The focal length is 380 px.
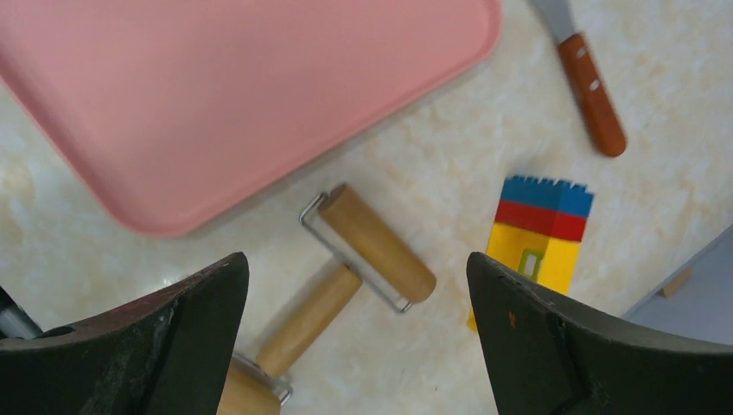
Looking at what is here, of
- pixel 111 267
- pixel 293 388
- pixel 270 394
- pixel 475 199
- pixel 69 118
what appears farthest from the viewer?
pixel 475 199

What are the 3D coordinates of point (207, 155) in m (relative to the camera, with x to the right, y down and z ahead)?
(-0.104, -0.036, 0.242)

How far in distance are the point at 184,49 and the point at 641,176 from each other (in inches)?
16.90

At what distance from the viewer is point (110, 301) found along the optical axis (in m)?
0.237

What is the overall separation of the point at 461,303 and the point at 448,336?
3.2 centimetres

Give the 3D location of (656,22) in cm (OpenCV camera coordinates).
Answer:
(27.7, -17.9, 35.3)

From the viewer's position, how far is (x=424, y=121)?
290 millimetres

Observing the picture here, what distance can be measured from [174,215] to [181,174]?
0.091 ft

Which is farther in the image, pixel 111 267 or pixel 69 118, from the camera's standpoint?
pixel 111 267

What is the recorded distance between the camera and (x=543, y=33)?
31.2cm

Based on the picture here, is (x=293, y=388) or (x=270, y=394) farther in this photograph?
(x=293, y=388)

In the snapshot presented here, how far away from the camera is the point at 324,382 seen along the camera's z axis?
29.7 cm

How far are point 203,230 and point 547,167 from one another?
29.2 cm

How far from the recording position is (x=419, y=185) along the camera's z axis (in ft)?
0.974

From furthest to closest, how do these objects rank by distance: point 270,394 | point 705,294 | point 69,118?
point 705,294 → point 270,394 → point 69,118

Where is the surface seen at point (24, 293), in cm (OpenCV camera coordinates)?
(-20.5, 5.0, 22.2)

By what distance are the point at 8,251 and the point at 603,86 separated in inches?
17.68

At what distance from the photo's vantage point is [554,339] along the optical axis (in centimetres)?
8.2

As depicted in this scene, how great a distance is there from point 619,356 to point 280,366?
0.231 metres

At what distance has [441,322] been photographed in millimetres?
326

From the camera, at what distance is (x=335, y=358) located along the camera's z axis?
0.297 metres

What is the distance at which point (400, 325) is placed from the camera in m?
0.312
